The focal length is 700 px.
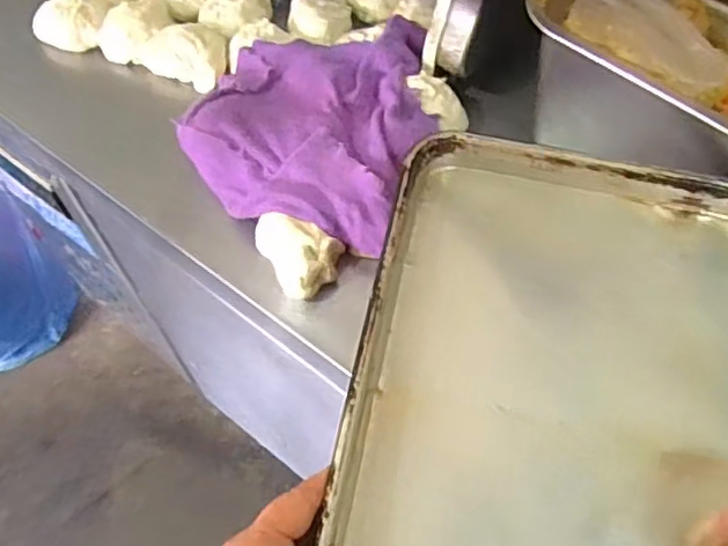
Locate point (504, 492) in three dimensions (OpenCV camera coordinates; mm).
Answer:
(82, 128, 403)

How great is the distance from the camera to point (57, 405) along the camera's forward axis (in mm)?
1393

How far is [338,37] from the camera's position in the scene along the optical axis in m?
0.72

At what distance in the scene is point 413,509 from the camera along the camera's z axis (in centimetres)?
39.5

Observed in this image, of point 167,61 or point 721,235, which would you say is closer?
point 721,235

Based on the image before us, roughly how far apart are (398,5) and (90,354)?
1059 mm

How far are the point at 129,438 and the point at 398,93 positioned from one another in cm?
100.2

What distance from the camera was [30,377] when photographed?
57.82 inches

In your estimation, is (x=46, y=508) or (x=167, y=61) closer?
(x=167, y=61)

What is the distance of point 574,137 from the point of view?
601mm

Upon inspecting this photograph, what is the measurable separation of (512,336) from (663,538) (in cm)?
17.3

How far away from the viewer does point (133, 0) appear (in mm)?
752

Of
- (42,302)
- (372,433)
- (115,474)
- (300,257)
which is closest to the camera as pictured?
(372,433)

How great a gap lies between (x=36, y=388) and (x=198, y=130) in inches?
39.44

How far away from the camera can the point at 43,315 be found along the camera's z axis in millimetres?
1460

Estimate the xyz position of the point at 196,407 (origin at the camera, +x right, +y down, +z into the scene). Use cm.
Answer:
(-33.5, 27.3, 146.1)

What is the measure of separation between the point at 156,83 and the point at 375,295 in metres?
0.43

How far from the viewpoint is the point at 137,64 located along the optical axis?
28.84 inches

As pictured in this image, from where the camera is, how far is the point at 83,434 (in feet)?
4.44

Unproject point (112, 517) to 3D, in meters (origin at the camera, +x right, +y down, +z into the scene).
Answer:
(-0.424, 0.418, 1.243)

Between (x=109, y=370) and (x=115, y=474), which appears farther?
(x=109, y=370)

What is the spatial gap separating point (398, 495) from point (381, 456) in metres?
0.02

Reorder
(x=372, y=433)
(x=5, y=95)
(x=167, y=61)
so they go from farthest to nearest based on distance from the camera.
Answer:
(x=5, y=95) > (x=167, y=61) > (x=372, y=433)
